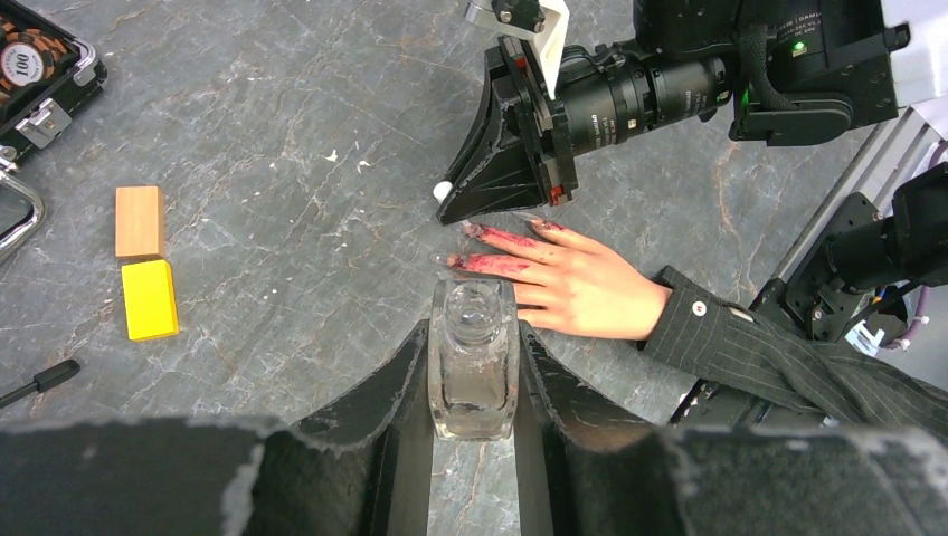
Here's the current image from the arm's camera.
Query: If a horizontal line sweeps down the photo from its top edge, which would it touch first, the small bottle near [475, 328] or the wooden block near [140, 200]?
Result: The wooden block.
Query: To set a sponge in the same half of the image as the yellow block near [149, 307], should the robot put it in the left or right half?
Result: Left.
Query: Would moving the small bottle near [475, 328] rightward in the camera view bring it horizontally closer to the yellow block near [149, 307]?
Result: No.
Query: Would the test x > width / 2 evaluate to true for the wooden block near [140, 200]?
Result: No.
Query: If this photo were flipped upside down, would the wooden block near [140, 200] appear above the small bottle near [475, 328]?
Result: No.
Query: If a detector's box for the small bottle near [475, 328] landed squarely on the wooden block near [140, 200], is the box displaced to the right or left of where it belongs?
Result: Left.
